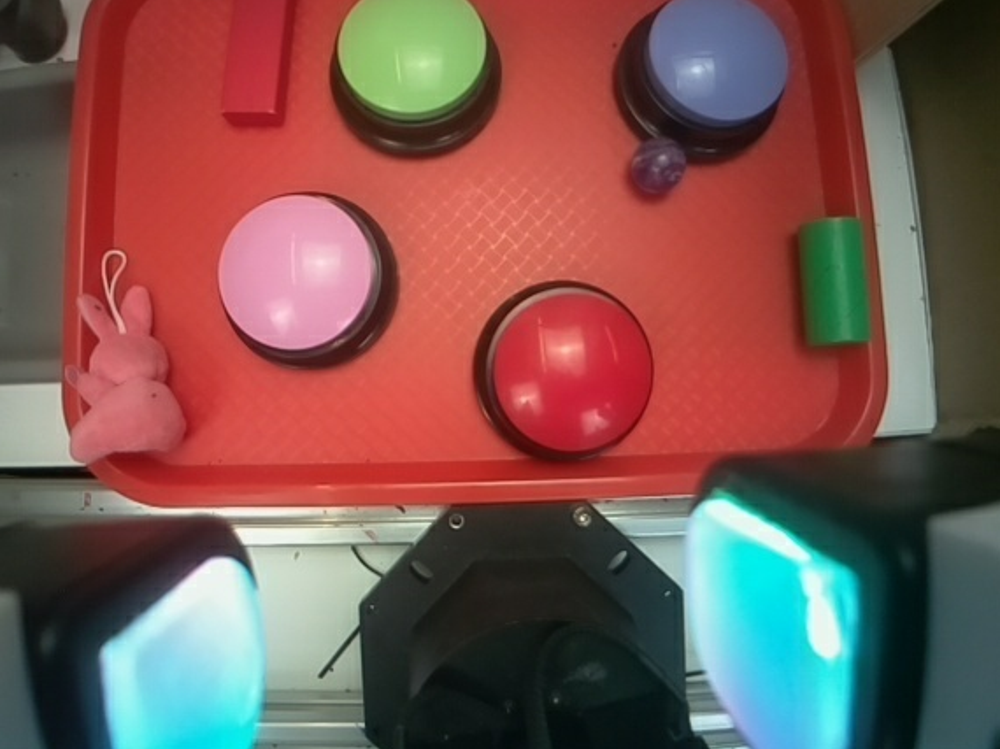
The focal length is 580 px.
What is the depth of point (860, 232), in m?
0.277
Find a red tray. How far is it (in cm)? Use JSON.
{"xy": [472, 467], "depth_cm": 29.1}
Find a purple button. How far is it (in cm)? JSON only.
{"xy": [711, 62], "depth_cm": 27.2}
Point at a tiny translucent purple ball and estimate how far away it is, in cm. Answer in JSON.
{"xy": [655, 169], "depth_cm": 28.3}
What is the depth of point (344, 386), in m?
0.297
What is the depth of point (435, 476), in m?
0.285
